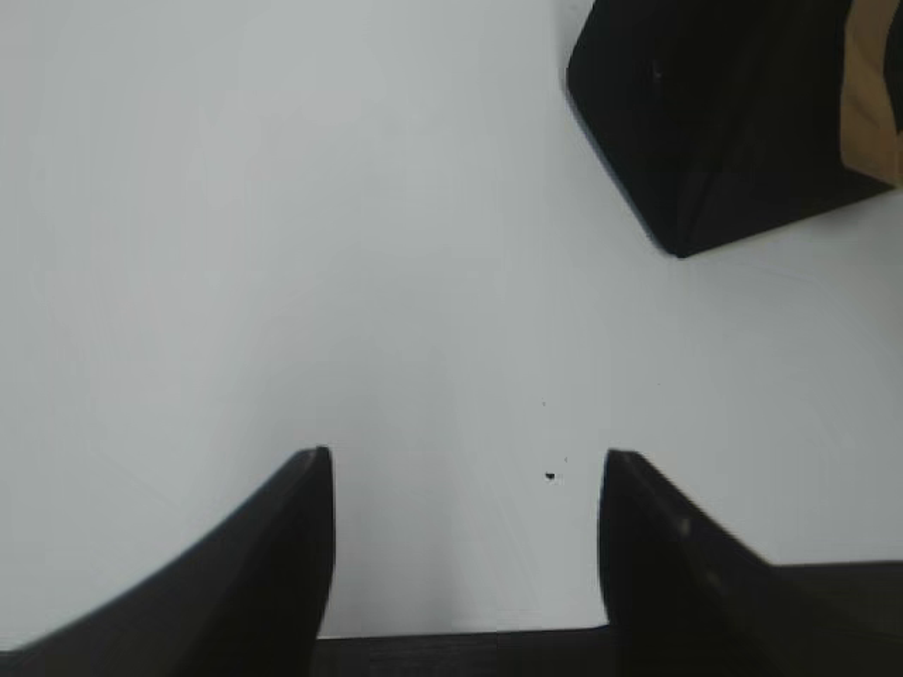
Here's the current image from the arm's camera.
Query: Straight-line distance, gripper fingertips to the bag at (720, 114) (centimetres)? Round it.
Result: 23
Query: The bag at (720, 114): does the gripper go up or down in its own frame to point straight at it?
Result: up
